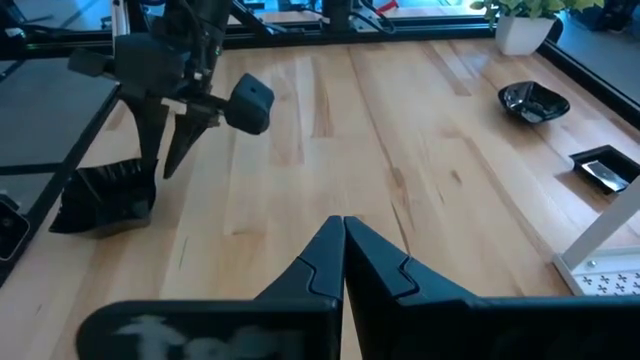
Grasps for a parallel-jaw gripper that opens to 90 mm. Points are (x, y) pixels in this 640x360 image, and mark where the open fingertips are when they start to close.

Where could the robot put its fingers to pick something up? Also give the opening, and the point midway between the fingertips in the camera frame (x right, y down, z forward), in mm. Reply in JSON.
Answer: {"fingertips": [[495, 96], [540, 131]], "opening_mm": 89, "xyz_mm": [275, -91, 450]}

